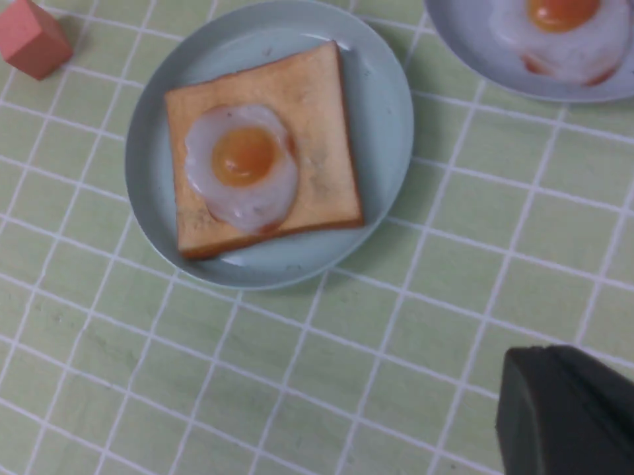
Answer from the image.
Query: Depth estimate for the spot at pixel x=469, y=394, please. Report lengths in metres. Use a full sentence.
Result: The depth of the spot at pixel x=469, y=394 is 0.332 metres.
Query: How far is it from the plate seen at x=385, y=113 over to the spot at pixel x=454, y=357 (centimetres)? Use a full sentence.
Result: Between the plate seen at x=385, y=113 and the spot at pixel x=454, y=357, the distance is 15.1 centimetres.
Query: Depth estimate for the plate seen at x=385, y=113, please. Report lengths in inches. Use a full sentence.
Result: The distance from the camera to the plate seen at x=385, y=113 is 14.5 inches.
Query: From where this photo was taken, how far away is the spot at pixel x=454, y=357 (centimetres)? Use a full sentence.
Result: The spot at pixel x=454, y=357 is at a depth of 33.8 centimetres.
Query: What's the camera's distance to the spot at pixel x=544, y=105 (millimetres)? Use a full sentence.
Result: The range from the camera to the spot at pixel x=544, y=105 is 350 millimetres.
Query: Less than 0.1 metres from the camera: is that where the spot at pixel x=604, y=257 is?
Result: Nope
